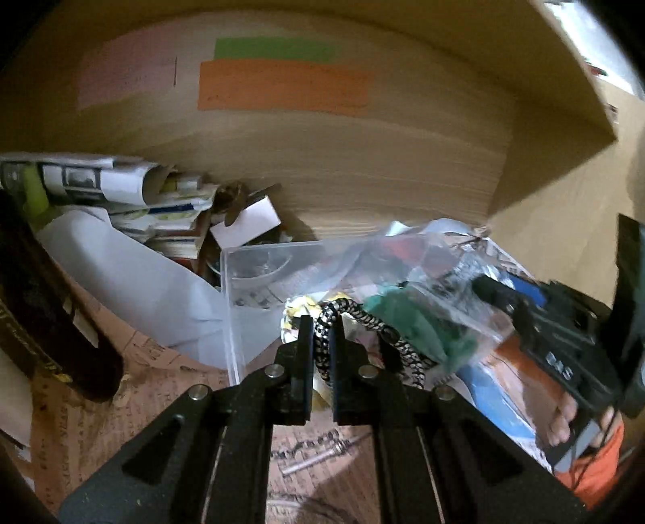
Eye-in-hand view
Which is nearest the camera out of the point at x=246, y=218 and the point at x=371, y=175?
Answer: It looks like the point at x=246, y=218 is nearer.
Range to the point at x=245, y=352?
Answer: Roughly 0.217 m from the viewpoint.
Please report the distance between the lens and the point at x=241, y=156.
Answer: Around 0.271 m.
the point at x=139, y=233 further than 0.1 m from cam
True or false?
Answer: True
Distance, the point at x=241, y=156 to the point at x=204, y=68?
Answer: 0.123 m
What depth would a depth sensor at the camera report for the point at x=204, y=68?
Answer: Roughly 0.188 m.
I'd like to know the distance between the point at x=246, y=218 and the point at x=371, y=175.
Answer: Just about 0.187 m.
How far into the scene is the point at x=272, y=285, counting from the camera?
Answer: It's about 0.272 m away.
